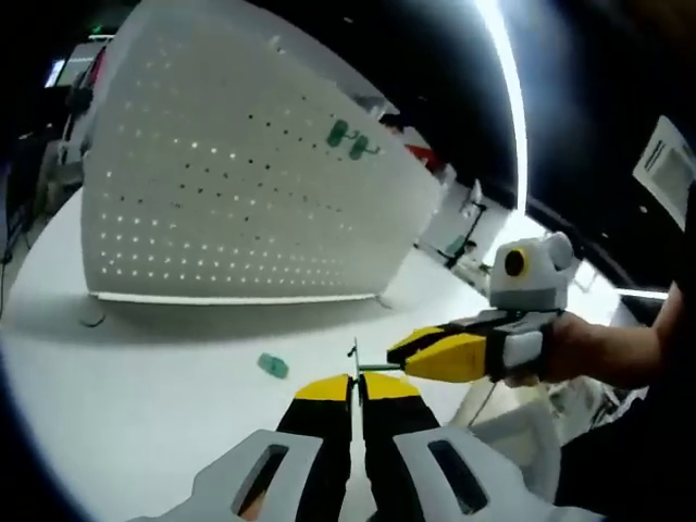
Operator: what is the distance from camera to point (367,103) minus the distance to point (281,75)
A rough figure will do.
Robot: approx. 93 inches
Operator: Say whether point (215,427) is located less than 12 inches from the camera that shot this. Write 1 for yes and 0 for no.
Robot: 1
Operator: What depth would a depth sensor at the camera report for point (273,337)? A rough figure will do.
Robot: approx. 13 inches
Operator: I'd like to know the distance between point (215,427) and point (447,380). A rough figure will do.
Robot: approx. 9 inches
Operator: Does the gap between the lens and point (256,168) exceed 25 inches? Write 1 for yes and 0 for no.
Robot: 0
